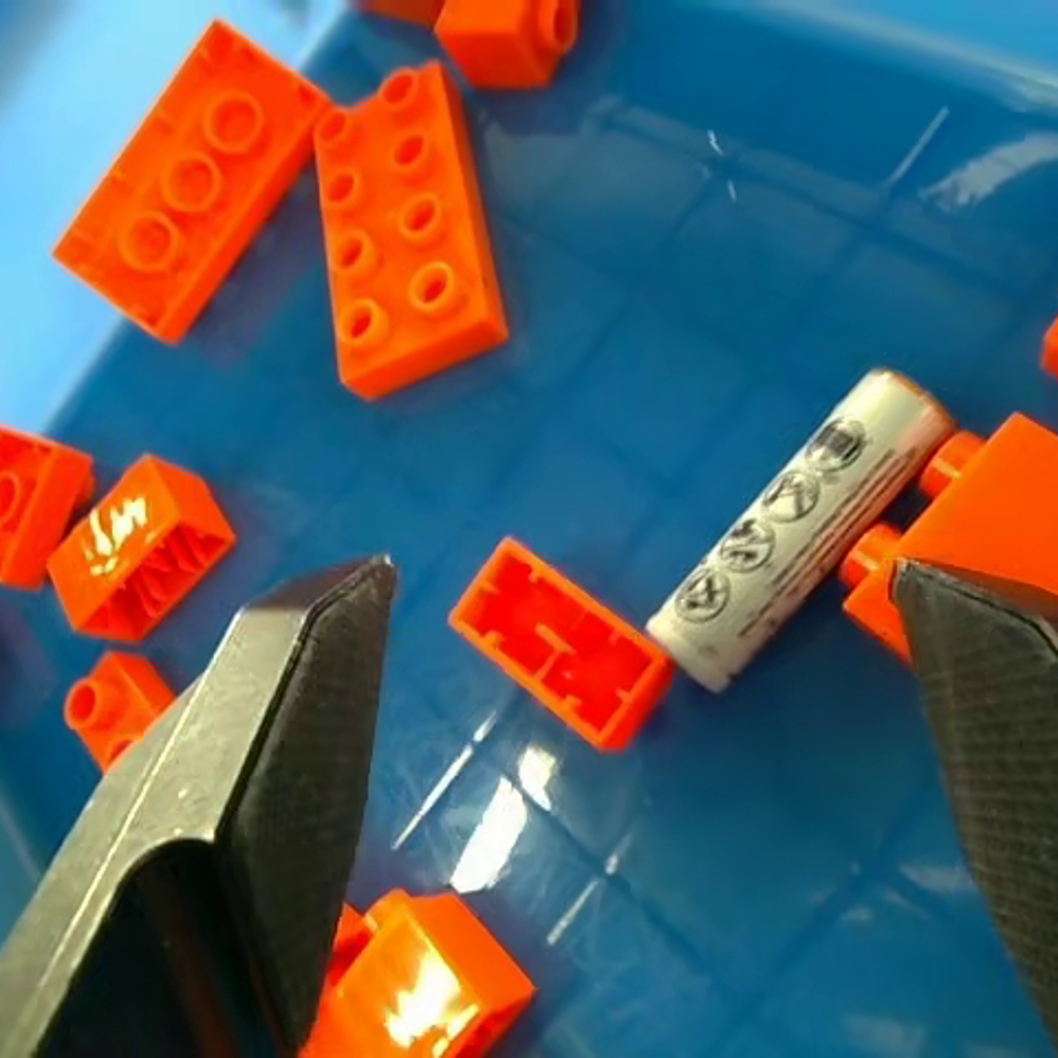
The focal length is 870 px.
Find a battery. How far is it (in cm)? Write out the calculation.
Position in the image: (796, 530)
Edges: (677, 665), (920, 391)
Size in the image = sqrt((920 - 677)**2 + (665 - 391)**2) = 366 px
True size ~ 5.0 cm
Depth = focal length * true size / size in the image = 870 * 5.0 / 366 = 11.9 cm
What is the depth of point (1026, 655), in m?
0.074
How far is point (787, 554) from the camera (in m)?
0.120
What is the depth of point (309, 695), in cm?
7.2
